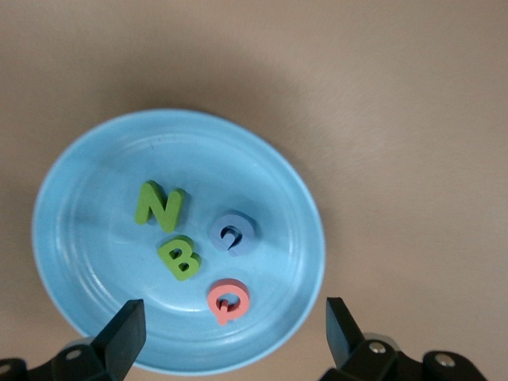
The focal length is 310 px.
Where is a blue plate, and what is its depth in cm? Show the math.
Location: (95, 239)
Edges: (51, 169), (308, 312)
Size in the image = √((308 - 51)² + (312 - 169)²) = 294 px
Real size ≈ 19.3 cm
Depth = focal length × real size / size in the image = 310 × 19.3 / 294 = 20.4 cm
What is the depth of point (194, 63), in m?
0.199
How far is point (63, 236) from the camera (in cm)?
21.6
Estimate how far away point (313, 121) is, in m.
0.208
